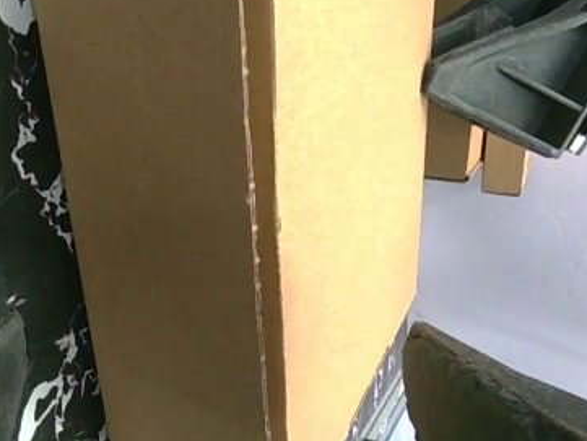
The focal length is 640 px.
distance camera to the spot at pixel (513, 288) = 693 millimeters.
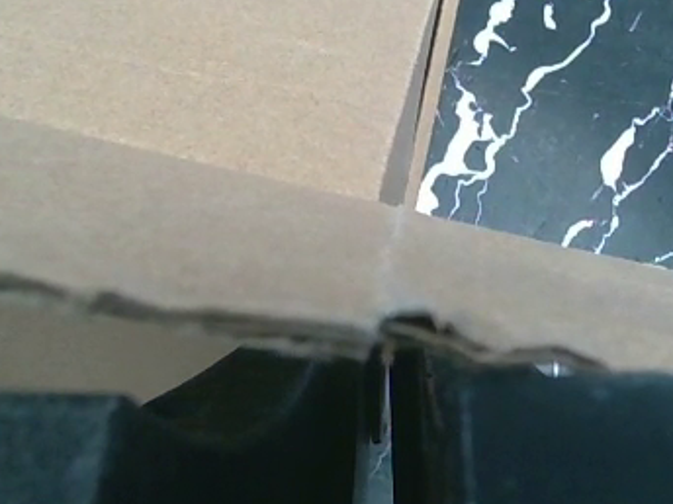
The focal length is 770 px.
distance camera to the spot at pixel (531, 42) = 296 millimeters.
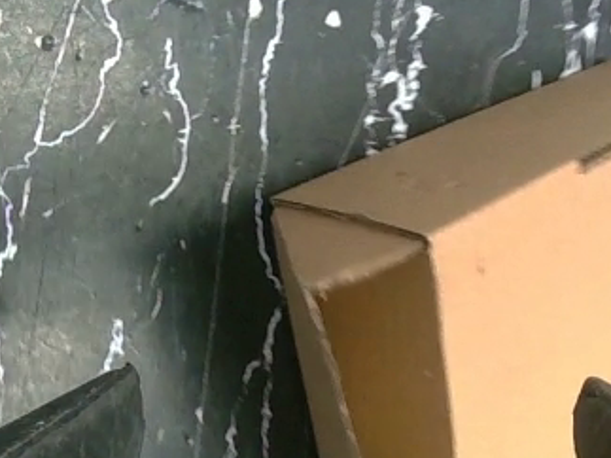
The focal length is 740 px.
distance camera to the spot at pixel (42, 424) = 113 millimeters.
